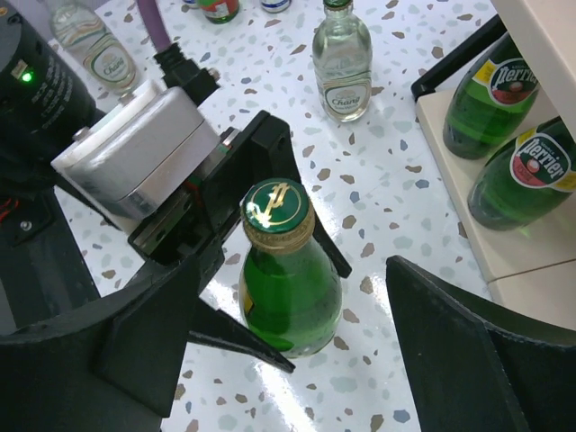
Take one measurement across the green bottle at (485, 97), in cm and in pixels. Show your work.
Physical size ≈ 6.6 cm
Opposite edges: (463, 79), (518, 124)
Apparent size = √((518 − 463)² + (124 − 79)²) = 71 px
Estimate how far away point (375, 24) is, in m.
0.514
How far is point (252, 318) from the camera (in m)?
0.199
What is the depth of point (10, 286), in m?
0.473
